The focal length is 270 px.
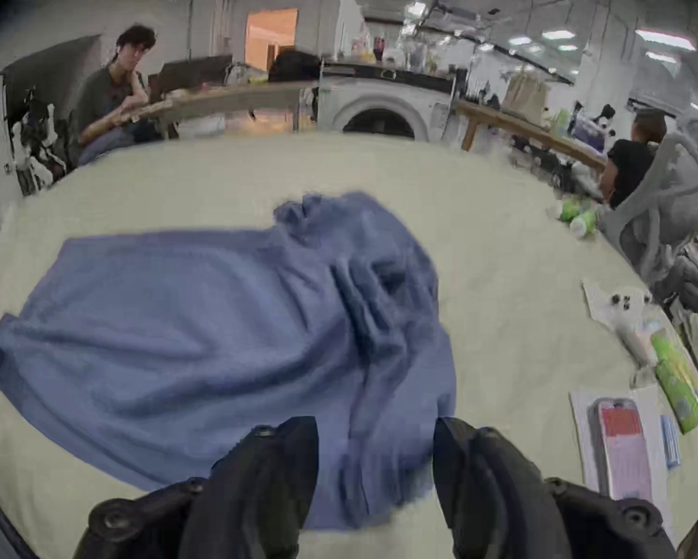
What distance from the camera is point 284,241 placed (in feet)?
0.937

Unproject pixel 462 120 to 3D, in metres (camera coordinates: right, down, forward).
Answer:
(0.512, -0.766, 1.057)

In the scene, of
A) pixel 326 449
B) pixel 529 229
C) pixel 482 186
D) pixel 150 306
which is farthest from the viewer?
pixel 482 186

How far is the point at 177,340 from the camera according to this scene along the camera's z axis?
199 millimetres

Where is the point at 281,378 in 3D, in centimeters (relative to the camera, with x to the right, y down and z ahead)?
(-5.0, 7.1, 18.2)

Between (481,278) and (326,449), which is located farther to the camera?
(481,278)

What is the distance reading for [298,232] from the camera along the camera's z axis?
0.996 ft

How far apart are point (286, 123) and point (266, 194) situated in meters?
1.339

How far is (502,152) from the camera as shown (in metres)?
3.762

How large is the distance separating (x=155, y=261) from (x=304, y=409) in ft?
0.809

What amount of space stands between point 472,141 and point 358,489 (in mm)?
1404

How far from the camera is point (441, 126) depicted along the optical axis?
3.485ft

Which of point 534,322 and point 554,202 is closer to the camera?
point 534,322

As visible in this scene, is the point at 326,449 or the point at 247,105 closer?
the point at 326,449

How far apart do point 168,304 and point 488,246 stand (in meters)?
0.403

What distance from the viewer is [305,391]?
0.180m

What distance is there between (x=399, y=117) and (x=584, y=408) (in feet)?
4.116

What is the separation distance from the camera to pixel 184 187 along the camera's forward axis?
45.0cm

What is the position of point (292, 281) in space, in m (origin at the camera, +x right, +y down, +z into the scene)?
(-0.051, 0.001, 0.243)

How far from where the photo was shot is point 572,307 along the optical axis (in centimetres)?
26.9

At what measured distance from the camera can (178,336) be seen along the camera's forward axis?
0.202m

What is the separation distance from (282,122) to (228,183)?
1.319 meters

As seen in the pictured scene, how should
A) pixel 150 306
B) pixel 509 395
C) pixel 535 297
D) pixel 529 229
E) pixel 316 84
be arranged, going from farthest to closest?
pixel 316 84, pixel 529 229, pixel 535 297, pixel 150 306, pixel 509 395
